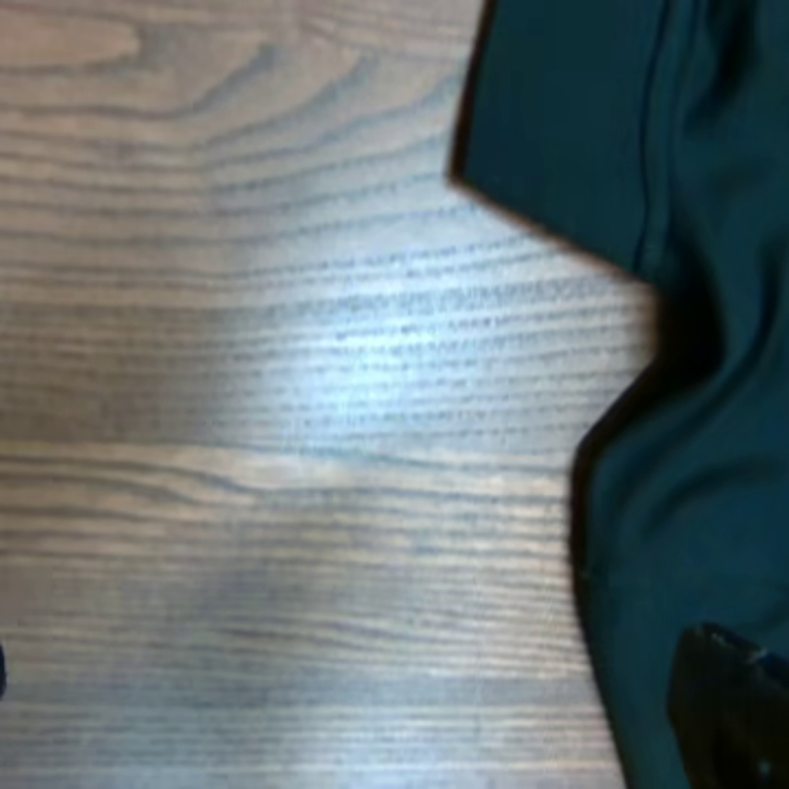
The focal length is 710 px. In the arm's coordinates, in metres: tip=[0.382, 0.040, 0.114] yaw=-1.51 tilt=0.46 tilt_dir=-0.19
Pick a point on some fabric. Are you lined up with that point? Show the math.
Fabric: at (774, 150)
Spot straight below the gripper: (281, 502)
Error right in the picture ≈ 0.161 m
Error up in the picture ≈ 0.115 m
Picture right, in the arm's axes = (cos(yaw), sin(yaw)) = (cos(-1.51), sin(-1.51)) = (0.061, -0.998)
Picture up, in the arm's axes = (-sin(yaw), cos(yaw)) = (0.998, 0.061)
Move = error right × picture right + error up × picture up = 0.161 × (0.061, -0.998) + 0.115 × (0.998, 0.061) = (0.125, -0.154) m
Target = tip + move = (0.382, 0.040) + (0.125, -0.154) = (0.507, -0.114) m
Length of the move = √(0.125² + (-0.154)²) = 0.198 m
Lined up (within 0.02 m)? 0.198 ≥ 0.02, so no
